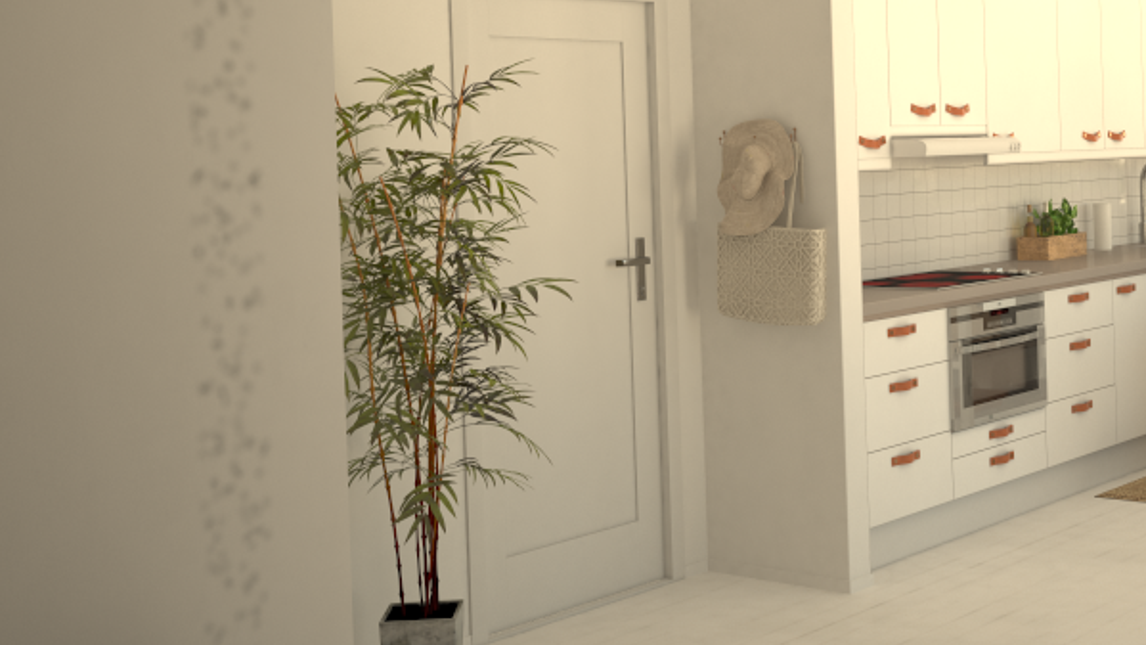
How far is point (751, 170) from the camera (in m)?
5.59
